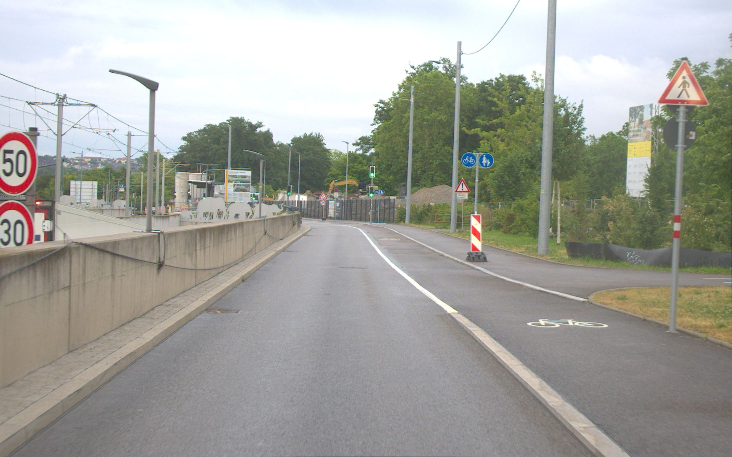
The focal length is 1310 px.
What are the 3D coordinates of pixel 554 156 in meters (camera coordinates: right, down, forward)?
(7.28, -2.56, 49.73)

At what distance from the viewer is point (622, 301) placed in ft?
67.0

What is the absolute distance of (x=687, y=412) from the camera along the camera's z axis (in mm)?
9426

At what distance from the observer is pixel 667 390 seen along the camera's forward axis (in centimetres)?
1053

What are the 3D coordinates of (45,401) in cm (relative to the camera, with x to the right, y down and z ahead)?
(-223, 124, 916)

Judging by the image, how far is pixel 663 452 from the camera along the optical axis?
7840 millimetres

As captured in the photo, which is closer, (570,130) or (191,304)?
(191,304)

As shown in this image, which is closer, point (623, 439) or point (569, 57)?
point (623, 439)

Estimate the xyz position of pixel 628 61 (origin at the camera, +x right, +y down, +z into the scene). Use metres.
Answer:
(3.15, -1.92, 15.51)

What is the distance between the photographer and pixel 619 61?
1541 centimetres

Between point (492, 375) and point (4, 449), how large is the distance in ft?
17.7

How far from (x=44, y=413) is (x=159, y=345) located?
4.81 metres

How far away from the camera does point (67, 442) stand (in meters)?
8.39

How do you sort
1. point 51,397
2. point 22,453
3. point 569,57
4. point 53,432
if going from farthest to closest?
1. point 569,57
2. point 51,397
3. point 53,432
4. point 22,453

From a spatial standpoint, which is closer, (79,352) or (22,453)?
(22,453)

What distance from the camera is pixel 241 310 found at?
61.8 feet

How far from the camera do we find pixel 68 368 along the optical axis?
35.9ft

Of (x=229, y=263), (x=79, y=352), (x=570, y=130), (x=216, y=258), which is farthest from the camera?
(x=570, y=130)

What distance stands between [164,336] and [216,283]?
8.50m

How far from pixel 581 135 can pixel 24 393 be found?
138 ft

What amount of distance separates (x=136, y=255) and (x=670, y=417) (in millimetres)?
7365

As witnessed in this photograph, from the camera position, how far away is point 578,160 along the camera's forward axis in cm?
4983

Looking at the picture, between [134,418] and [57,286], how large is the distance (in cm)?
222
